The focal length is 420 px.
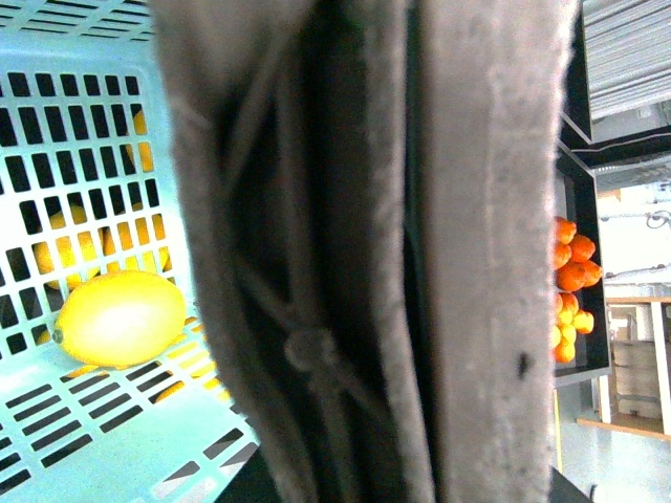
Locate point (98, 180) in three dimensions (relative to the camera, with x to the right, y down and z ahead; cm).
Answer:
(-16.4, -5.3, 28.7)

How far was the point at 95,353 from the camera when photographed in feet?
0.803

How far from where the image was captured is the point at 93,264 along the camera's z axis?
28.9 centimetres

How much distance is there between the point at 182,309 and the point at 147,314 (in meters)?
0.029

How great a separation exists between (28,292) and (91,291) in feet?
0.169

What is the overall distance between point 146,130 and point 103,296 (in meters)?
0.127

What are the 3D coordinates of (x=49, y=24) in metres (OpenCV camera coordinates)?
(-0.157, -0.128, 0.228)

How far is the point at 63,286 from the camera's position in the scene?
277 millimetres

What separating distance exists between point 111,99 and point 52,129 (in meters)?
0.042

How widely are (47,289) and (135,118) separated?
131mm

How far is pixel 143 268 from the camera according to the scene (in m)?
0.313

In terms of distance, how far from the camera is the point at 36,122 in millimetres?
261

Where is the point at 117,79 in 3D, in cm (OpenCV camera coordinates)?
(-15.0, -12.3, 28.6)

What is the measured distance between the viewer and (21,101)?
25.0 cm

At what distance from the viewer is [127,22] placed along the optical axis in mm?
241

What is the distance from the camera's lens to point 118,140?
11.51 inches

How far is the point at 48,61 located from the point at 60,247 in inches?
4.61

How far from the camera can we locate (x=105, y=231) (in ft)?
0.980
